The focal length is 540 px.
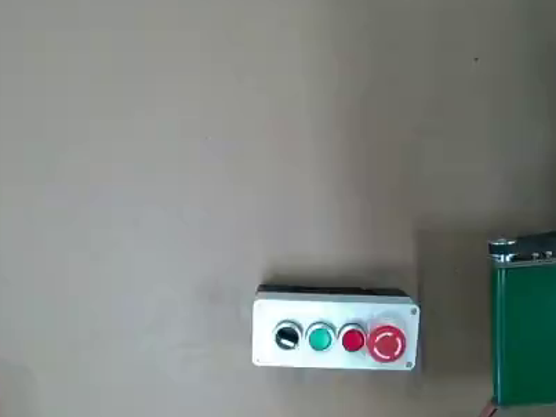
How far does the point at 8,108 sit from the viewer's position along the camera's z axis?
588 mm

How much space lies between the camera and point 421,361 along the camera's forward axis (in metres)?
0.609

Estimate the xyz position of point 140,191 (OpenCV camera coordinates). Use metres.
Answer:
(-0.151, -0.018, 0.595)

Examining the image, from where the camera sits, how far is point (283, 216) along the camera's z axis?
596 mm

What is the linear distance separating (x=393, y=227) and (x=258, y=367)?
0.737ft

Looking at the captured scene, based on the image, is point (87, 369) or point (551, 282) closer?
point (551, 282)

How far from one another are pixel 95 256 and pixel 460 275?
1.352ft

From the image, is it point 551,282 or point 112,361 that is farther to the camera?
point 112,361

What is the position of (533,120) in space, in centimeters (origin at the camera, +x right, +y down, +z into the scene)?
(27.8, -9.5, 58.6)

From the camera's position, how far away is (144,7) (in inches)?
22.77

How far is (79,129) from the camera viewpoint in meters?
0.589

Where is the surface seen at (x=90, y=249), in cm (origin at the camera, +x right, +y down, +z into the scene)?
(-20.9, 4.6, 60.1)

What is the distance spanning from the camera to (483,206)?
594 mm

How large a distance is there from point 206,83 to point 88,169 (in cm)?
15.8

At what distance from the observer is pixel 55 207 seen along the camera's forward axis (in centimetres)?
59.7

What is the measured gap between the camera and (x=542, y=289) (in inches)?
21.30

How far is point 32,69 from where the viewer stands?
0.584 m

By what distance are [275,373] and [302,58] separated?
0.353 meters

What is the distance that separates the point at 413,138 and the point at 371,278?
160mm

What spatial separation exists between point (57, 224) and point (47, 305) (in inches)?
3.74
